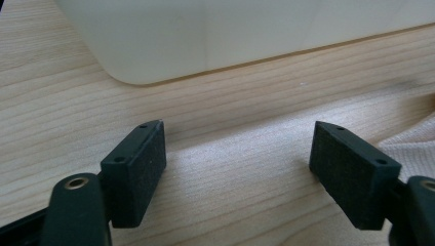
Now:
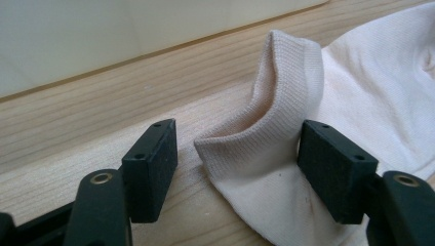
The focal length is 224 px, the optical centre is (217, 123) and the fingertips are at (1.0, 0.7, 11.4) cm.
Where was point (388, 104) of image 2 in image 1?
out of view
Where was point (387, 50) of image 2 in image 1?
out of view
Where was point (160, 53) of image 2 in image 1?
[309, 51]
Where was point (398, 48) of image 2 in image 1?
out of view
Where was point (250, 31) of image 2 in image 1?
[399, 37]
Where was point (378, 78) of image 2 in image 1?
out of view
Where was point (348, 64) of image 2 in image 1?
out of view
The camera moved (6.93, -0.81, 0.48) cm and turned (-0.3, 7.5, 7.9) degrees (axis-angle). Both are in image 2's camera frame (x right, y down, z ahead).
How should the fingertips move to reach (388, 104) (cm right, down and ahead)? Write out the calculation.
Same point in image 1: out of view, so can't triangulate
Estimated depth ≈ 11.9 cm
Right of the camera = (x - centre x) · depth / focal length = (388 - 217) · 11.9 / 224 = 9.1 cm
Down from the camera = (y - centre y) · depth / focal length = (104 - 123) · 11.9 / 224 = -1.0 cm
From the fingertips = (right, down, depth) - fingertips = (9.1, -1.0, 11.9) - (1.0, 0.7, 11.4) = (8.1, -1.7, 0.5) cm
Is that point where the fingertips would close? no
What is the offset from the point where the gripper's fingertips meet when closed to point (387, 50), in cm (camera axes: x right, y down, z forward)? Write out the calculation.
Same point in image 1: out of view, so can't triangulate
Estimated depth ≈ 12.9 cm
Right of the camera = (x - centre x) · depth / focal length = (387 - 217) · 12.9 / 224 = 9.8 cm
Down from the camera = (y - centre y) · depth / focal length = (50 - 123) · 12.9 / 224 = -4.2 cm
From the fingertips = (right, down, depth) - fingertips = (9.8, -4.2, 12.9) - (1.0, 0.7, 11.4) = (8.8, -4.9, 1.5) cm
Is that point where the fingertips would close? no
